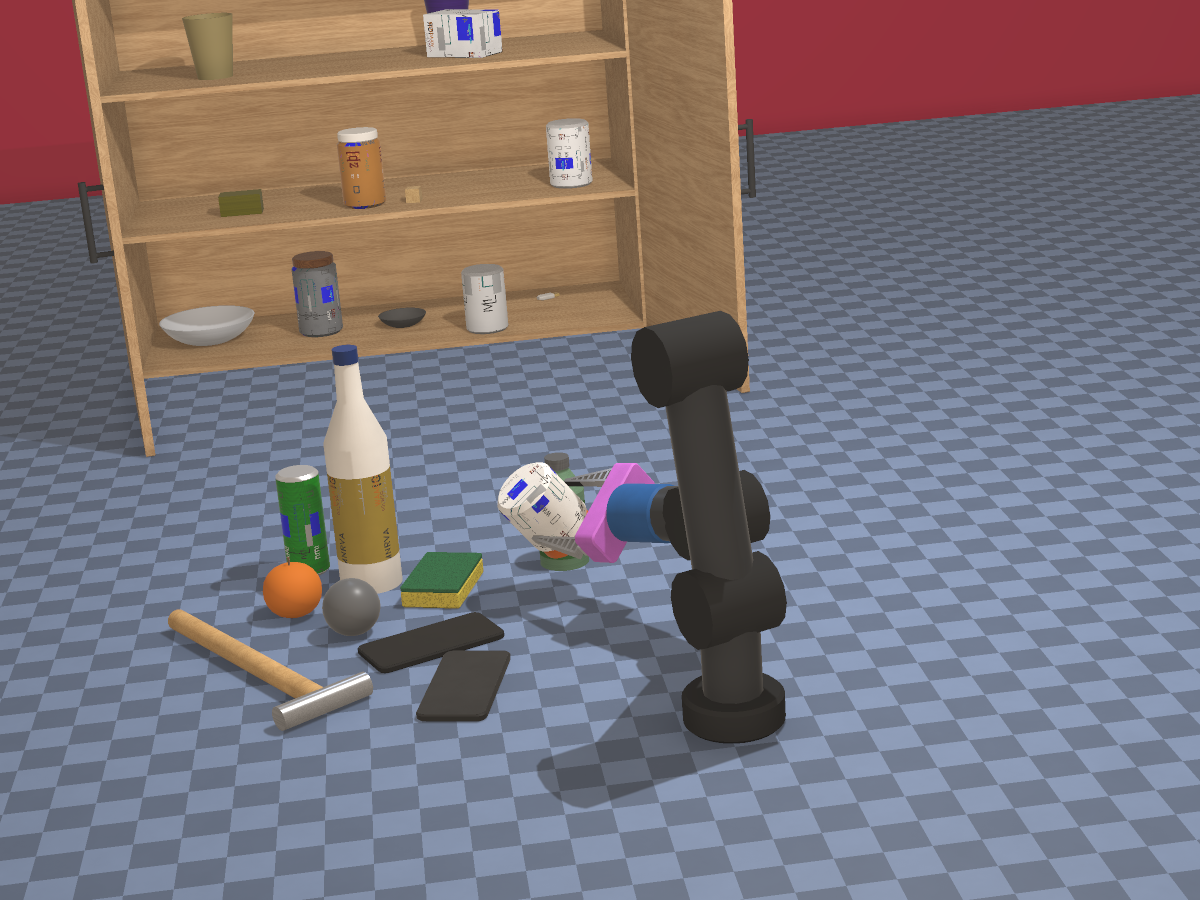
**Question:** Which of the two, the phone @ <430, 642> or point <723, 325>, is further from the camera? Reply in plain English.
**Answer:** The phone @ <430, 642> is further.

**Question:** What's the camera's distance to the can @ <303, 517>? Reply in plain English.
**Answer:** It's 2.37 meters away.

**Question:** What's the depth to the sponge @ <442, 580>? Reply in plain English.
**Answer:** 2.29 meters, roughly.

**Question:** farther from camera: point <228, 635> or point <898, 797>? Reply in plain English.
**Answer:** Looks like point <228, 635>.

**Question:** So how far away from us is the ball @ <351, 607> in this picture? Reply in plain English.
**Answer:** I'd say 2.19 meters.

